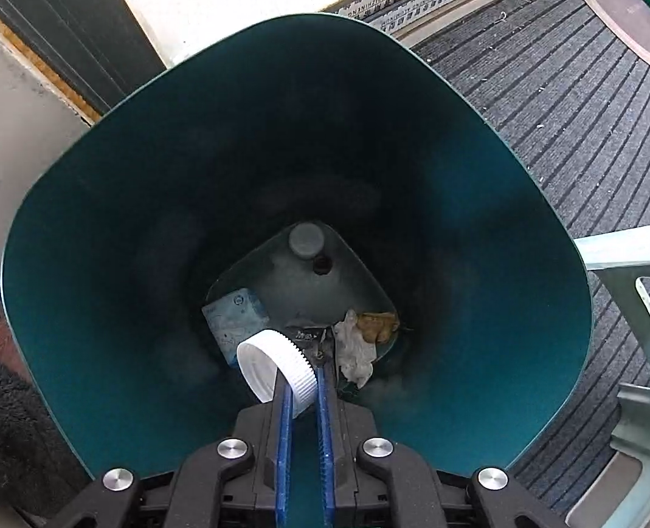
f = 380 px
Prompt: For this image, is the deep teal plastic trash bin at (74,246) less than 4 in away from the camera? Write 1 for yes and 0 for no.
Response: 0

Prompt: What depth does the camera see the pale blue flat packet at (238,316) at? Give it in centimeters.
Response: 37.9

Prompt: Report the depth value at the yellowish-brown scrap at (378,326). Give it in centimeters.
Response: 38.9

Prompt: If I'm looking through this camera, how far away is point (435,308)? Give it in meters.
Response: 0.300

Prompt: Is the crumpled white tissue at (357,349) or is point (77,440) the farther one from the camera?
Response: crumpled white tissue at (357,349)

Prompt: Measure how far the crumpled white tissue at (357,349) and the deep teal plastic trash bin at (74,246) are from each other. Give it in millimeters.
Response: 289

